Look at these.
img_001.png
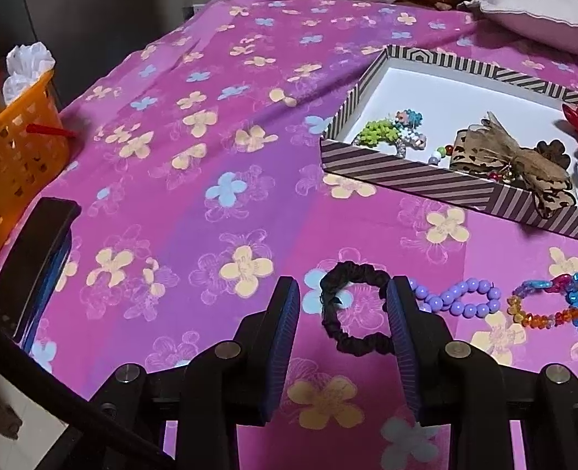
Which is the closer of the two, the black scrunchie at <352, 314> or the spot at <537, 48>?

the black scrunchie at <352, 314>

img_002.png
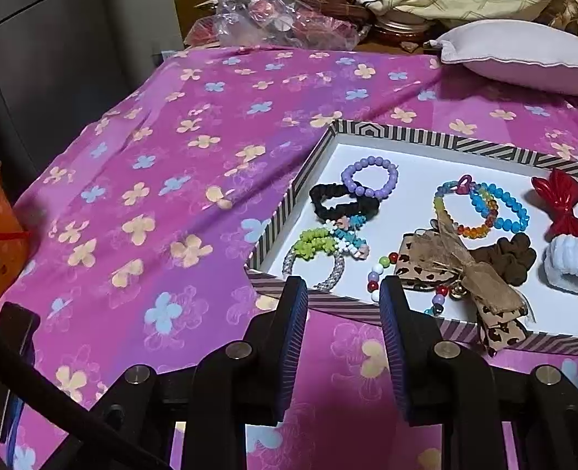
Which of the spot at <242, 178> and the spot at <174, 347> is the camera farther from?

the spot at <242, 178>

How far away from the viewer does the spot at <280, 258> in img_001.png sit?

about 0.25 meters

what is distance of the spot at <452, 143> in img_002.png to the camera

about 0.34 meters

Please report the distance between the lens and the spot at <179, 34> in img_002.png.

about 1.25 meters

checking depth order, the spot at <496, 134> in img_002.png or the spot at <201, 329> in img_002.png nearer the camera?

the spot at <201, 329> in img_002.png

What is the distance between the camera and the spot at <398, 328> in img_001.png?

about 0.09 meters

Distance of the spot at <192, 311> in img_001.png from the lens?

about 0.23 meters

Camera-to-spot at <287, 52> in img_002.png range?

about 0.68 meters

